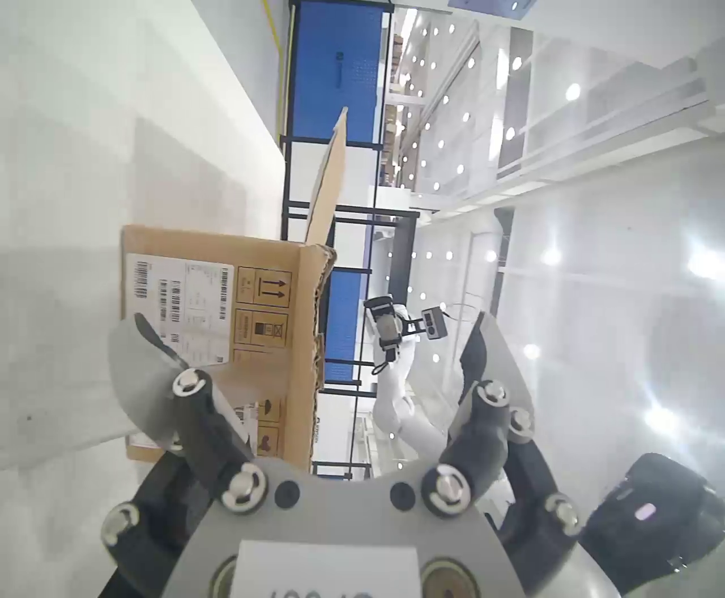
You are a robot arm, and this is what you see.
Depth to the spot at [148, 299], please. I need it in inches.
Maybe 9.6 in.

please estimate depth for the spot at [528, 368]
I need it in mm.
Roughly 4675 mm from the viewpoint.

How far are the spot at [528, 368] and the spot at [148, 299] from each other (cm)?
Looks like 569.2 cm.

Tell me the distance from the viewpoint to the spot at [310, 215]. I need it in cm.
It's roughly 23.1 cm from the lens.

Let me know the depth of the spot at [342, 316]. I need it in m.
Somewhere near 3.401 m.

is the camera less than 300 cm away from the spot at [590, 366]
No

